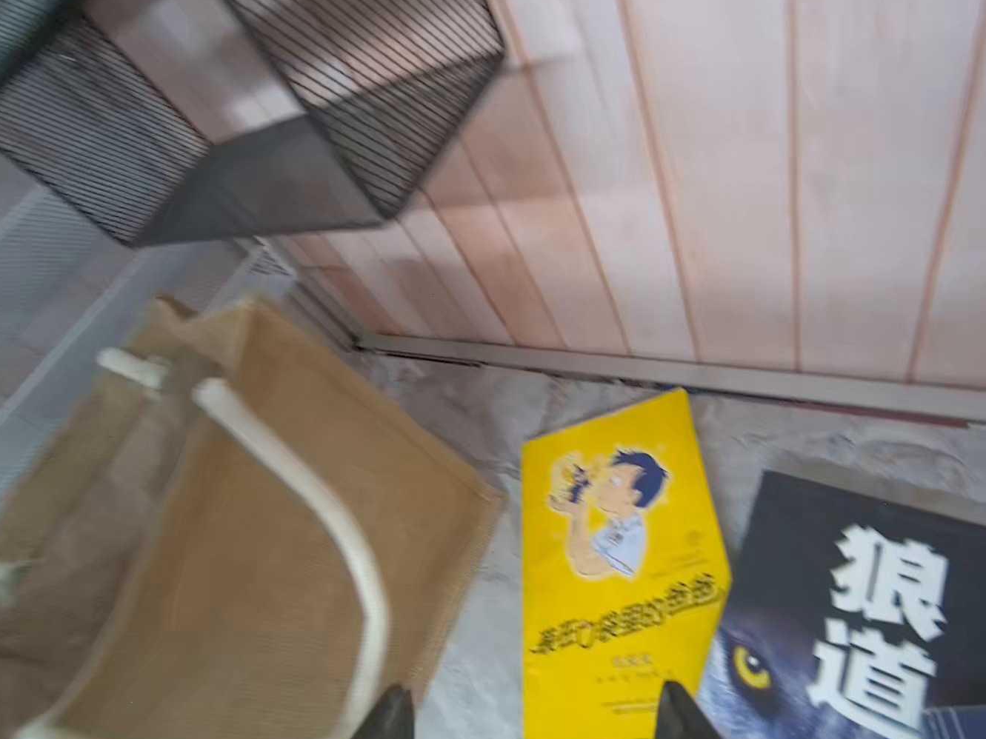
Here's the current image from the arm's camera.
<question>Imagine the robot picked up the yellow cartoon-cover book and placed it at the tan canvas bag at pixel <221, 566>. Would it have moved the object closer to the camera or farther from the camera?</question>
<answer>closer</answer>
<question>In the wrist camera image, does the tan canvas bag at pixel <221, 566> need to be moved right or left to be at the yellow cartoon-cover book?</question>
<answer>right</answer>
